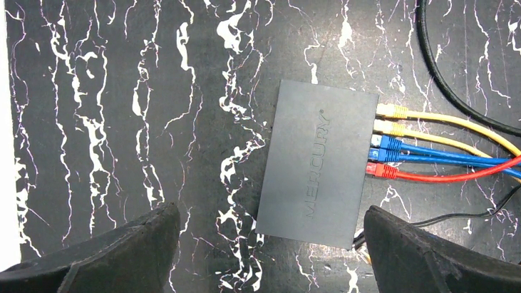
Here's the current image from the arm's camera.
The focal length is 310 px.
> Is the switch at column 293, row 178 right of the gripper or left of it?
Right.
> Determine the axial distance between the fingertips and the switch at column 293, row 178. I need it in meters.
~0.113 metres.
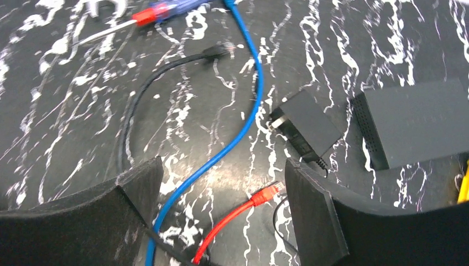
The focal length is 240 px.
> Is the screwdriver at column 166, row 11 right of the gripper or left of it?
Left.
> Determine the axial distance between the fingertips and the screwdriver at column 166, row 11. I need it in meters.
~0.218 metres.
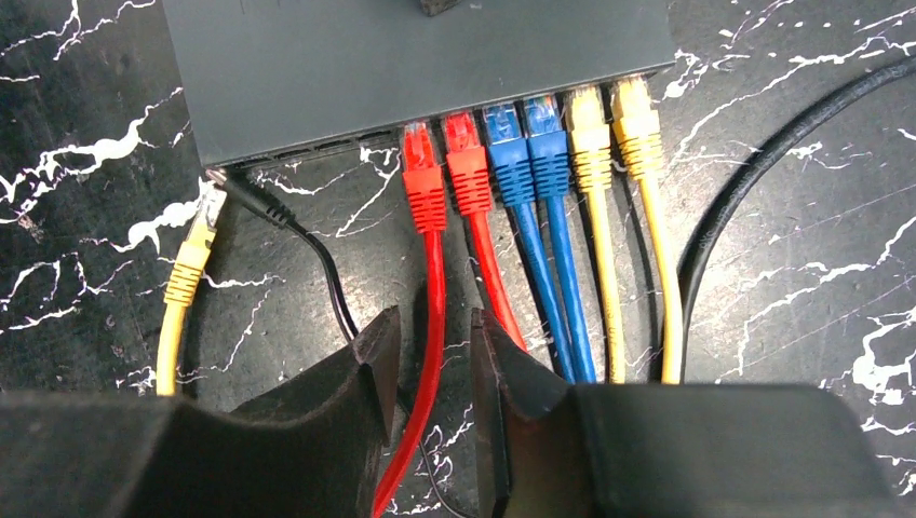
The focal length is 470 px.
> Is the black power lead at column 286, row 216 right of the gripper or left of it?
Left.
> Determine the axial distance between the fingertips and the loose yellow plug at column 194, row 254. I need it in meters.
~0.026 metres.
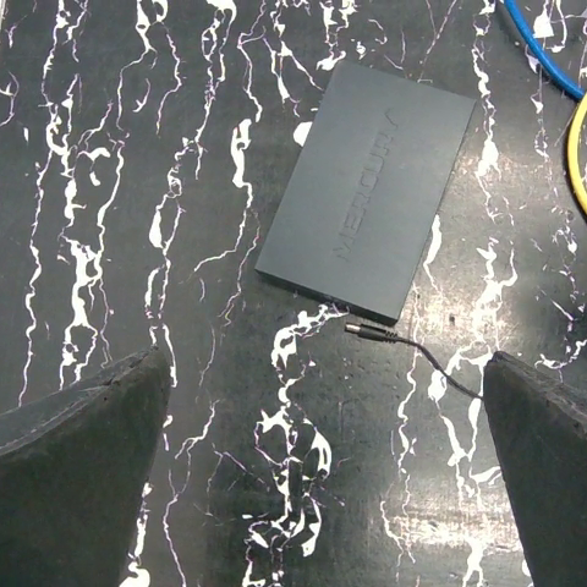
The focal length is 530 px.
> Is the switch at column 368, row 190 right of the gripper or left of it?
Right.
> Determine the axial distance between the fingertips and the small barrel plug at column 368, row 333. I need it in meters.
~0.128 metres.
